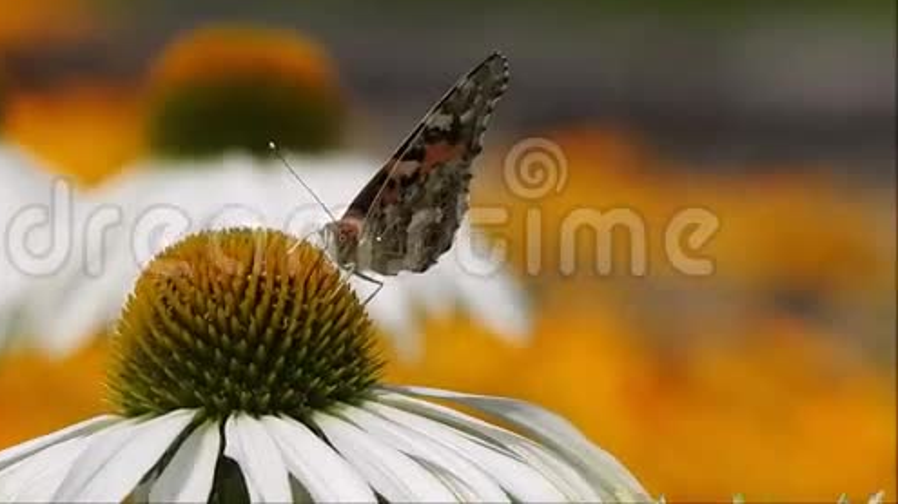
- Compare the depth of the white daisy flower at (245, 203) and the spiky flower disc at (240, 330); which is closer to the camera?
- The spiky flower disc.
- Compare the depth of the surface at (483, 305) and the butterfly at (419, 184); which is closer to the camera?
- The butterfly at (419, 184).
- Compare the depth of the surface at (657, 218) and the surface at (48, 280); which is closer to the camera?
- The surface at (48, 280).
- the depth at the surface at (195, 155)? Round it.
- 55 cm.
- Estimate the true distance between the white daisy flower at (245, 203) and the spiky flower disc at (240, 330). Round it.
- 15 cm.
